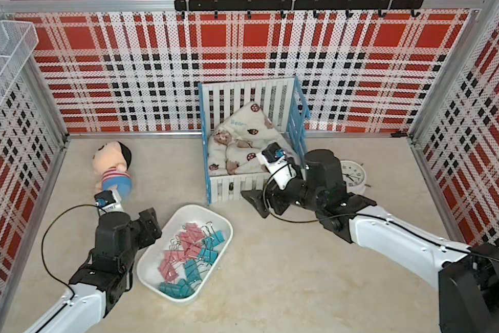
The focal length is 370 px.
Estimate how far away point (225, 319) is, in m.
0.860
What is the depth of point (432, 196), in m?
1.087
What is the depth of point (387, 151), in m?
1.211
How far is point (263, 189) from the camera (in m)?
0.777
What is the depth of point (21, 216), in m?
1.045
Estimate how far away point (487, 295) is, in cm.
49.3
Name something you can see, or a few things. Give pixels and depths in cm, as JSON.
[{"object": "white plastic storage box", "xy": [179, 265], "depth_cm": 93.5}, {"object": "black hook rail", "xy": [380, 4], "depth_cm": 90.4}]
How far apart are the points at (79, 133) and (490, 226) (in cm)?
124.9
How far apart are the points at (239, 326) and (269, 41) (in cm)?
73.5
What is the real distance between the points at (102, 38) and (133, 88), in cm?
18.5
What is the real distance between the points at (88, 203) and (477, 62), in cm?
103.0
